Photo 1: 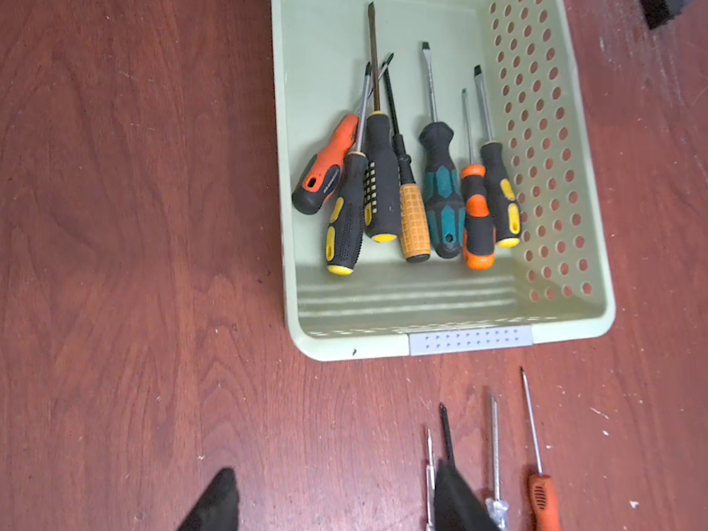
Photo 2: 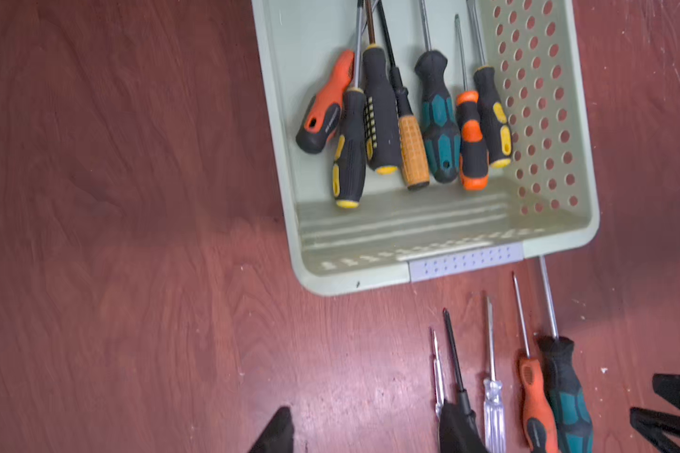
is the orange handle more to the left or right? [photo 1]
right
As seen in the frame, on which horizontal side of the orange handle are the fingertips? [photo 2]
left
